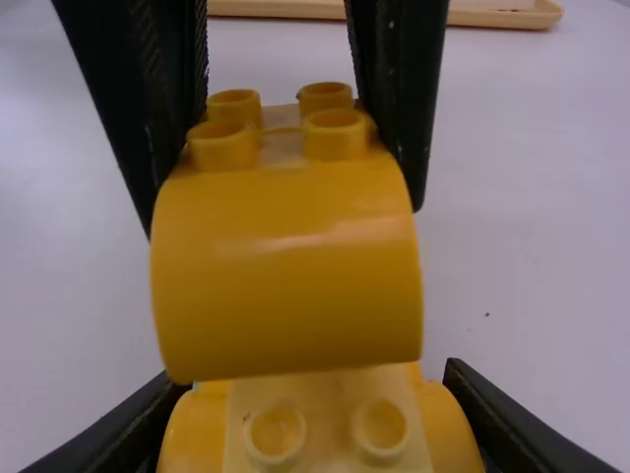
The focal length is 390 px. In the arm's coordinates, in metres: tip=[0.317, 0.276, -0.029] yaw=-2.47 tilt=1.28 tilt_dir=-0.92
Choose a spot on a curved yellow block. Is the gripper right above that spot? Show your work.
Curved yellow block: at (285, 266)
Going straight down, the gripper lands at: (319, 382)
Offset right in the image ≈ -0.008 m
Offset up in the image ≈ -0.013 m, ignoring height (the point only appears above the landing spot because of the viewpoint)
Image right, in the arm's axes = (cos(yaw), sin(yaw)) = (cos(-2.47), sin(-2.47)) = (-0.783, -0.622)
Image up, in the arm's axes = (-sin(yaw), cos(yaw)) = (0.622, -0.783)
Move = offset right · image right + offset up · image up = -0.008 · (-0.783, -0.622) + (-0.013) · (0.622, -0.783) = (-0.002, 0.015) m
New position = tip + move = (0.317, 0.276) + (-0.002, 0.015) = (0.315, 0.291) m
Distance to move = √((-0.002)² + 0.015²) = 0.015 m
Lined up (within 0.02 m)? 0.015 < 0.02, so yes
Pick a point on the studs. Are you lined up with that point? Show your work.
Studs: at (276, 435)
Going straight down, the gripper lands at: (319, 382)
Offset right in the image ≈ -0.009 m
Offset up in the image ≈ -0.022 m
Image right, in the arm's axes = (cos(yaw), sin(yaw)) = (cos(-2.47), sin(-2.47)) = (-0.783, -0.622)
Image up, in the arm's axes = (-sin(yaw), cos(yaw)) = (0.622, -0.783)
Move = offset right · image right + offset up · image up = -0.009 · (-0.783, -0.622) + (-0.022) · (0.622, -0.783) = (-0.007, 0.023) m
New position = tip + move = (0.317, 0.276) + (-0.007, 0.023) = (0.310, 0.299) m
Distance to move = √((-0.007)² + 0.023²) = 0.024 m
Lined up (within 0.02 m)? 0.024 ≥ 0.02, so no
